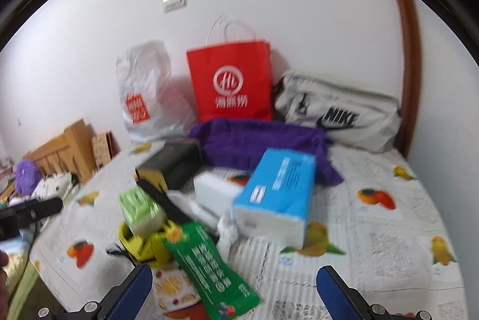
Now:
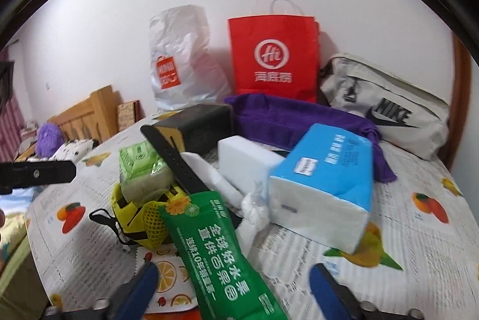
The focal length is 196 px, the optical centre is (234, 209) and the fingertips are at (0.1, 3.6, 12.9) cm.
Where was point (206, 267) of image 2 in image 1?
[201, 273]
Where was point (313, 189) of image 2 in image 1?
[263, 211]
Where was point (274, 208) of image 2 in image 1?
[240, 226]
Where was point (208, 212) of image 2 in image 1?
[196, 236]
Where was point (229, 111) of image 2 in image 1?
[197, 146]
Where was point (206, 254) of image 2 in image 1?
[200, 265]
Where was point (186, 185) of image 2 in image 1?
[176, 218]
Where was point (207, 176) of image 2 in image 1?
[189, 209]
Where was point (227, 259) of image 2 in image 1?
[213, 265]
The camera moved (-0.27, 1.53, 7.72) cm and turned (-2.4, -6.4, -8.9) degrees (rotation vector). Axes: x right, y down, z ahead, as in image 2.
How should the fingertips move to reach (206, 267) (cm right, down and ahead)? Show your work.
Match in image 1: (201, 273)
Lens distortion: small
With the camera's turn undone = (201, 273) rotated by (2.4, 6.4, 8.9) degrees = (215, 259)
Parallax in x = 215 - 206 = 9 px, too small to triangulate
Estimated depth: about 13.5 cm
Right of the camera = (x - centre x) * depth / focal length = (206 - 234) * 13.5 / 196 = -1.9 cm
Down from the camera = (y - centre y) * depth / focal length = (267 - 209) * 13.5 / 196 = 4.0 cm
Offset = (right, down, depth) - fingertips = (-1.9, 4.0, 13.5) - (0.1, 3.6, 12.9) = (-2.0, 0.4, 0.6) cm
Would closing now pinch that exact spot? maybe
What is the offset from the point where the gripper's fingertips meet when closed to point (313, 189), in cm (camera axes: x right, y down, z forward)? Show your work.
Match in image 1: (263, 211)
Lens distortion: too large to triangulate
Estimated depth: about 14.0 cm
Right of the camera: about 6.0 cm
Down from the camera: about -1.6 cm
Offset = (right, down, depth) - fingertips = (6.0, -1.6, 14.0) - (0.1, 3.6, 12.9) = (5.9, -5.2, 1.1) cm
Would closing now pinch that exact spot? no
